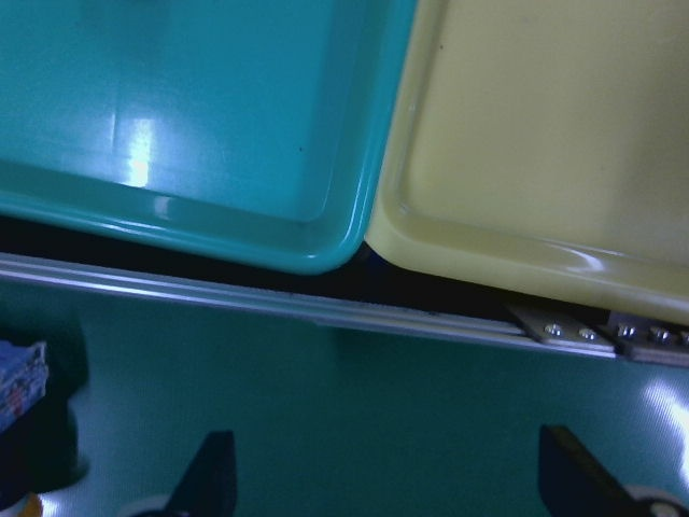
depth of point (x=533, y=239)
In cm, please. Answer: I'd estimate 25.7 centimetres.
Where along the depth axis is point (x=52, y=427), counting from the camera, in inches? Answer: 7.9 inches from the camera.
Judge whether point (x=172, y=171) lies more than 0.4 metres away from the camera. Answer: no
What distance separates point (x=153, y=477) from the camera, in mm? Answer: Looks like 208 millimetres.
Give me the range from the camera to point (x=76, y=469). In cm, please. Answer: Somewhere near 20.6 centimetres.
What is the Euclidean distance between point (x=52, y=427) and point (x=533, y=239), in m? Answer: ~0.236 metres
